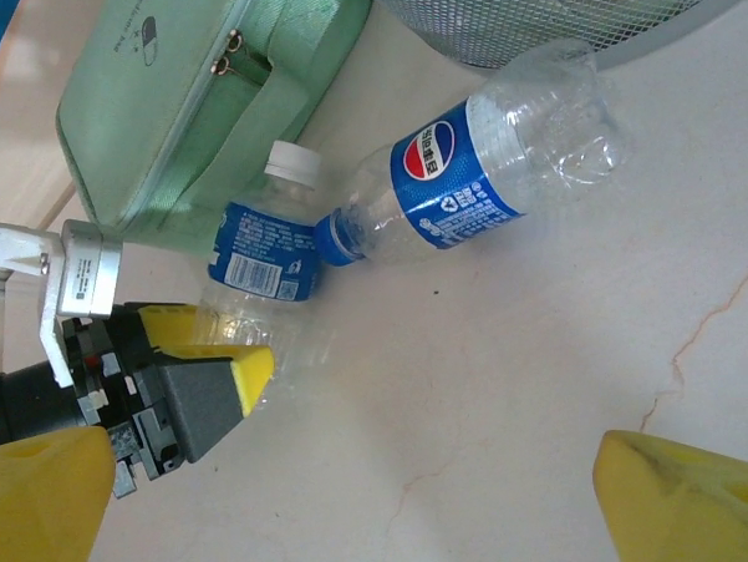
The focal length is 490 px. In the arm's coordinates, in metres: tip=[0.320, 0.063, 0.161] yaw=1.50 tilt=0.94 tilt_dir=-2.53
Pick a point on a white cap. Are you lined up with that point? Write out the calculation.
White cap: at (293, 162)
Spot straight below the gripper: (584, 415)
Gap right in the picture: about -0.140 m
Gap up in the picture: about 0.141 m
Picture right, in the arm's axes = (cos(yaw), sin(yaw)) = (cos(1.50), sin(1.50)) = (0.071, 0.997)
Picture up, in the arm's axes = (-sin(yaw), cos(yaw)) = (-0.997, 0.071)
Move = gap right * picture right + gap up * picture up = -0.140 * (0.071, 0.997) + 0.141 * (-0.997, 0.071) = (-0.151, -0.130) m
Target = tip + move = (0.320, 0.063) + (-0.151, -0.130) = (0.169, -0.067) m
Distance to move = sqrt((-0.151)^2 + (-0.130)^2) = 0.199 m
Lined up (within 0.02 m)? 0.199 >= 0.02, so no
